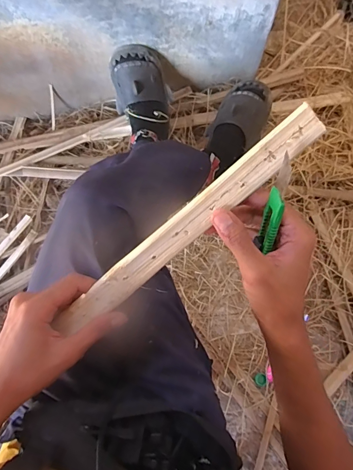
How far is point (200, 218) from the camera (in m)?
0.33
